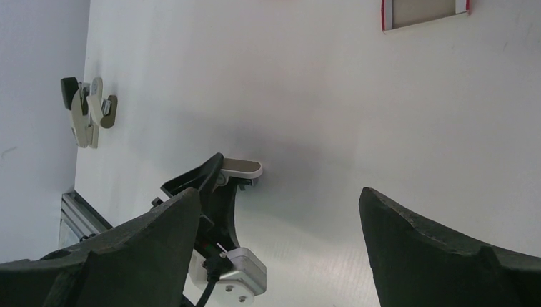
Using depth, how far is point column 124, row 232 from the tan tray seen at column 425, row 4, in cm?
28.0 centimeters
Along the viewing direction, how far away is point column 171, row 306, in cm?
10.9 centimeters
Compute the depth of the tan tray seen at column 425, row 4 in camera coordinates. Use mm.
253 millimeters
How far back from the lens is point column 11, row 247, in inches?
30.6 inches
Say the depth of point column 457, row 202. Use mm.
242 millimeters
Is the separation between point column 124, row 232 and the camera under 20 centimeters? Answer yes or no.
Yes
